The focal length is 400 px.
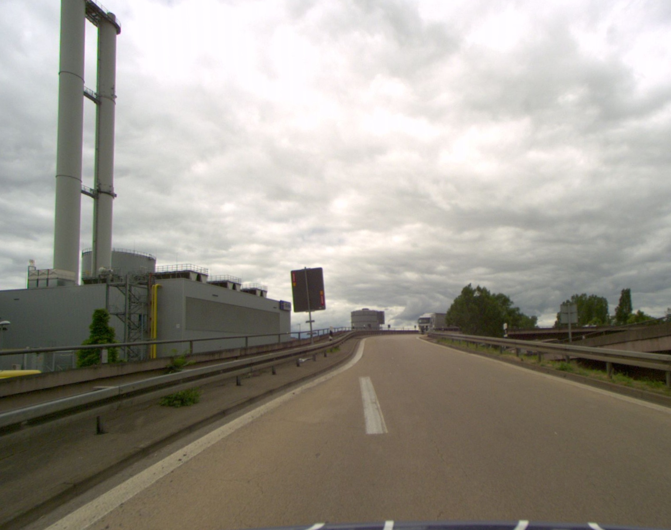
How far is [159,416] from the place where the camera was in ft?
22.3

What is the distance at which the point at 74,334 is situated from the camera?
6945cm

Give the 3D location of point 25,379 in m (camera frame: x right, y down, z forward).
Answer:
(-11.01, 4.25, 15.56)

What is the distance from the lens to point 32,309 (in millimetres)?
73410

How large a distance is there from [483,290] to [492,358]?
2647 cm

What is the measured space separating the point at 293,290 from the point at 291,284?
0.27 meters

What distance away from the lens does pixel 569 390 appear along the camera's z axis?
8645 millimetres

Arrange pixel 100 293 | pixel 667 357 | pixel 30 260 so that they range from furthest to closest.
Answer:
pixel 30 260
pixel 100 293
pixel 667 357

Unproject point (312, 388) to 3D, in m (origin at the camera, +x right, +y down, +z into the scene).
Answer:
(-0.55, 3.17, 10.00)

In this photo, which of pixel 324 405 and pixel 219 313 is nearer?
pixel 324 405

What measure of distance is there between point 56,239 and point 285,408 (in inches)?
3727

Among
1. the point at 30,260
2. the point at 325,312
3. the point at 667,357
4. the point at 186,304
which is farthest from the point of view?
the point at 30,260

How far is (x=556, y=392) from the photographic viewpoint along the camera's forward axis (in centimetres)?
852

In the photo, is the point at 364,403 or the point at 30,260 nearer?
the point at 364,403

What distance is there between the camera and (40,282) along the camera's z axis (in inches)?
2931

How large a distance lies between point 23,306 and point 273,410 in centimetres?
8346

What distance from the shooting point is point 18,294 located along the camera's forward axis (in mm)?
74935

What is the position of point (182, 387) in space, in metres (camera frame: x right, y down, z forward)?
(-2.39, 1.97, 6.51)

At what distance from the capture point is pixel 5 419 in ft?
17.3

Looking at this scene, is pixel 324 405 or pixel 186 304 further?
pixel 186 304

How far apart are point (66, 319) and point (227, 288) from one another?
25111 millimetres

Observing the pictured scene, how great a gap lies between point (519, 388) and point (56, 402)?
917 centimetres

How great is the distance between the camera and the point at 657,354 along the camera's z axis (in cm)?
1773
